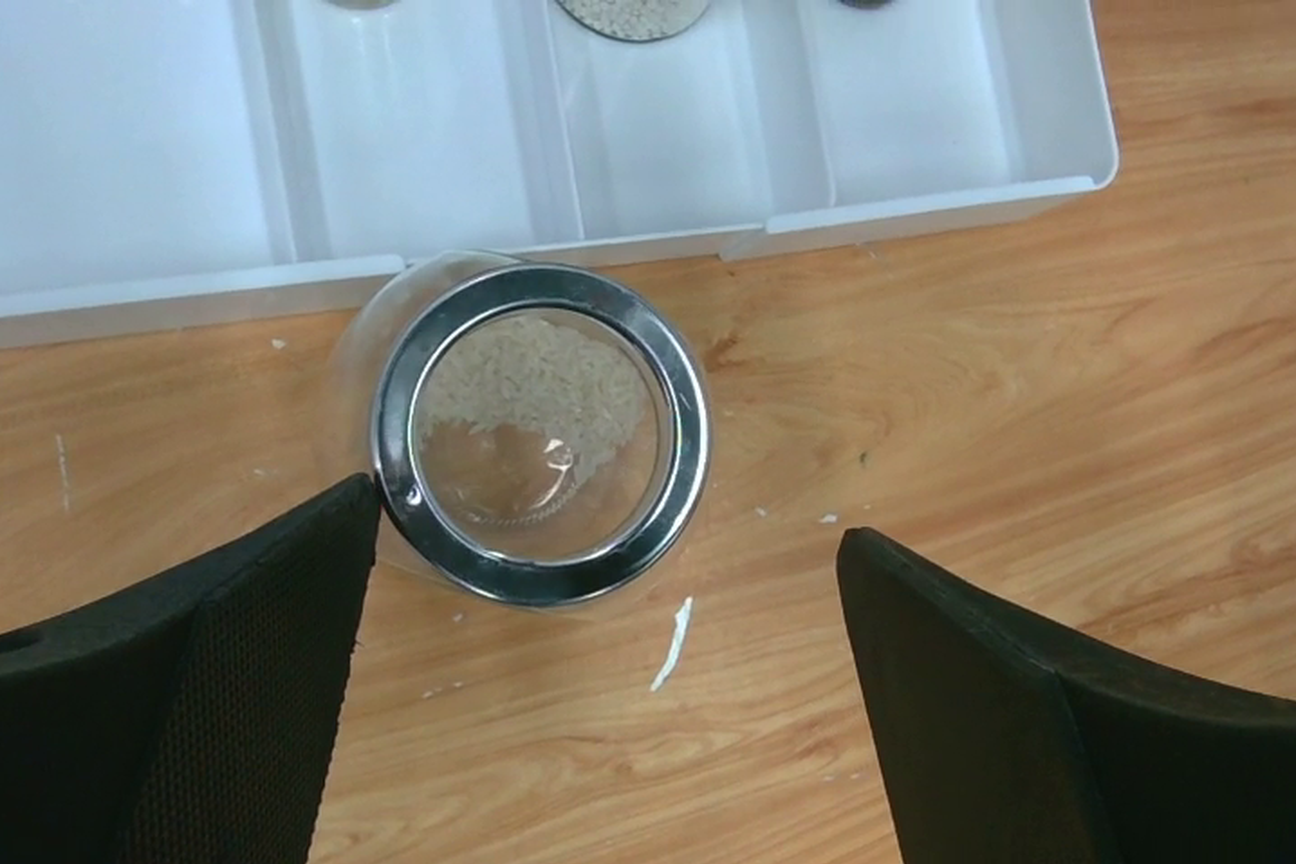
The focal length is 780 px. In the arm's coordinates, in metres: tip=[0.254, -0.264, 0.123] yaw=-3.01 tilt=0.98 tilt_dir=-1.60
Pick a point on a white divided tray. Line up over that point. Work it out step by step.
White divided tray: at (139, 163)
Going straight down, the gripper lands at: (618, 537)
Gap right in the picture ≈ -0.126 m
Gap up in the picture ≈ 0.105 m
Picture right, in the arm's axes = (cos(yaw), sin(yaw)) = (cos(-3.01), sin(-3.01)) = (-0.991, -0.131)
Picture up, in the arm's axes = (-sin(yaw), cos(yaw)) = (0.131, -0.991)
Move = gap right × picture right + gap up × picture up = -0.126 × (-0.991, -0.131) + 0.105 × (0.131, -0.991) = (0.139, -0.088) m
Goal = tip + move = (0.254, -0.264) + (0.139, -0.088) = (0.393, -0.352) m
Length of the move = √(0.139² + (-0.088)²) = 0.165 m
Already lined up (within 0.02 m)? 0.165 ≥ 0.02, so no
